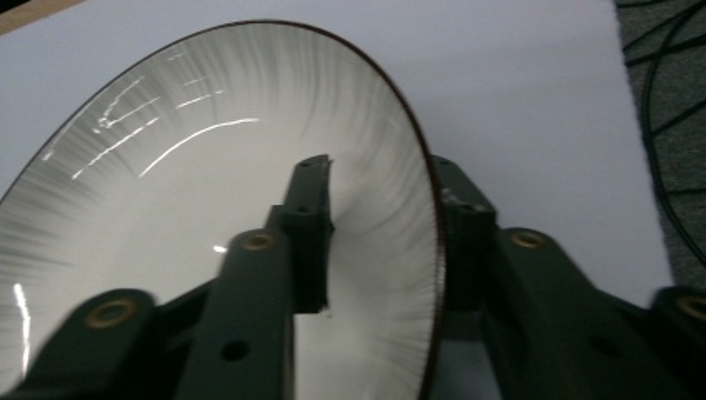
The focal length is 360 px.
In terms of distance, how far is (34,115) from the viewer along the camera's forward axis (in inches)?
9.73

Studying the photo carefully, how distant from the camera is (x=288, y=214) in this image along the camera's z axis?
7.7 cm

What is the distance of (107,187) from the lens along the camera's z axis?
0.521ft

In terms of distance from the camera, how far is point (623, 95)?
0.100 m

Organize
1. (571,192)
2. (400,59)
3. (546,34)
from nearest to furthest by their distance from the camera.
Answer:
(571,192) → (546,34) → (400,59)

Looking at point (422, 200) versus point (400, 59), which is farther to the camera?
point (400, 59)

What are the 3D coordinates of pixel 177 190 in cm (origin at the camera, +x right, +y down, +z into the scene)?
(-7.2, -0.4, 14.8)

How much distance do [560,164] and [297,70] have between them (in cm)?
8.8

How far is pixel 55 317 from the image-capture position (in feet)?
0.467

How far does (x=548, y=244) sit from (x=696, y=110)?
92.2cm

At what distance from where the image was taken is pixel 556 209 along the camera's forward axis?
95 mm

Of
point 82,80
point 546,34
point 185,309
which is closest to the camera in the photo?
point 185,309

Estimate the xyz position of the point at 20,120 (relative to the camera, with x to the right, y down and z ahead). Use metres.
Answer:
(-0.233, -0.055, 0.253)

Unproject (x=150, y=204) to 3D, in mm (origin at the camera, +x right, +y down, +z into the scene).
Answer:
(-85, 2, 151)

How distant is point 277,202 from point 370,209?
0.036m

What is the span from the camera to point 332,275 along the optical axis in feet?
0.342

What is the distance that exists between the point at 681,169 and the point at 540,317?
2.841ft

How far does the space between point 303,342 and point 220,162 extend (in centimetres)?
8.0

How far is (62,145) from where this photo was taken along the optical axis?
0.501ft

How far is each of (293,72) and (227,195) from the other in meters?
0.051

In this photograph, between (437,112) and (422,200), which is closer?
(422,200)

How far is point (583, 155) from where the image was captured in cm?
9.8

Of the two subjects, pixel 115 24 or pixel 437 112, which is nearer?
pixel 437 112
